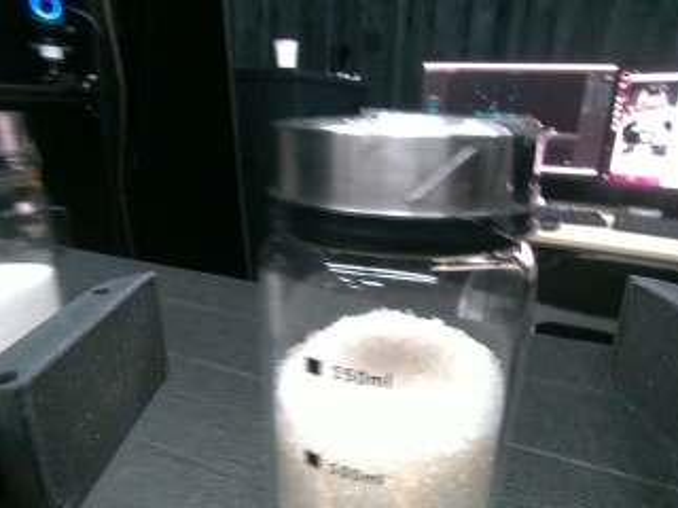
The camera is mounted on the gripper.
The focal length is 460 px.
Estimate the camera's range to the point at (369, 51).
Answer:
7.5 ft or so.
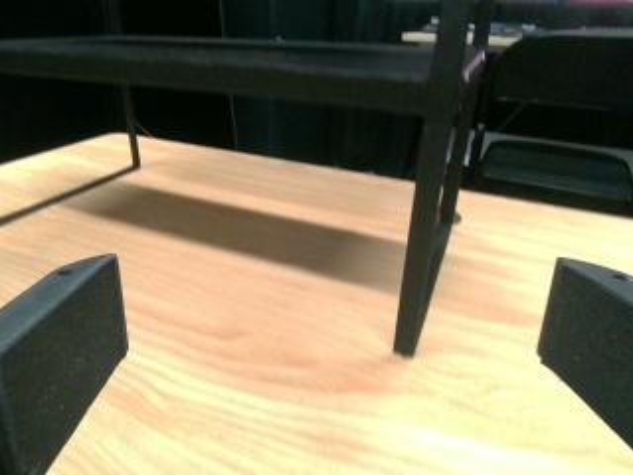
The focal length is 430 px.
Estimate the camera's range to the point at (198, 408).
Answer:
0.7 ft or so.
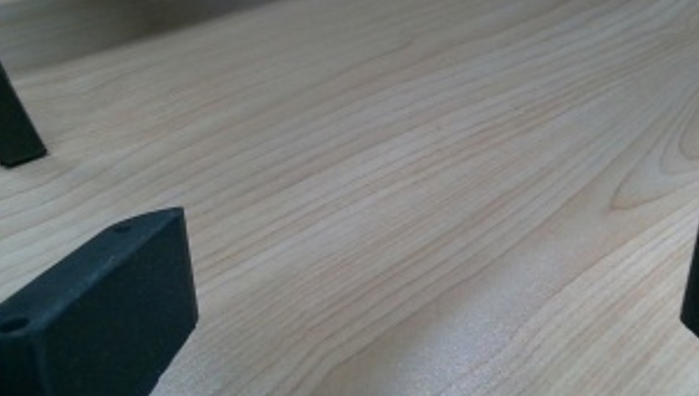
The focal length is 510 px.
Estimate the camera's range to the point at (283, 40).
Answer:
1.1 ft or so.
